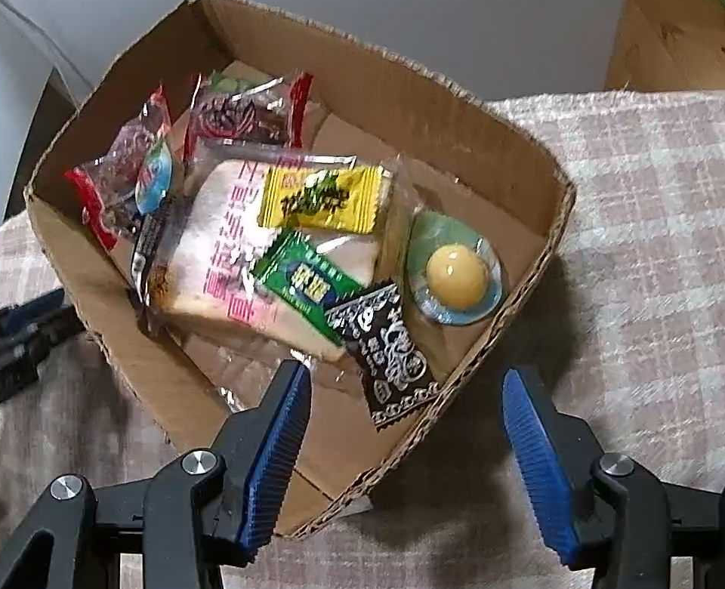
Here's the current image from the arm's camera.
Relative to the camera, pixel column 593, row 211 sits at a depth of 20.6 cm.
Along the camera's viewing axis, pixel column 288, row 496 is 17.7 cm out.
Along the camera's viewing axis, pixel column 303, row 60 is 23.0 cm out.
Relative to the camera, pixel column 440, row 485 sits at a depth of 19.3 cm.
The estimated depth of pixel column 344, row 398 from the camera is 20.8 cm.
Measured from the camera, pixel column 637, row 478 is 6.8 cm away.
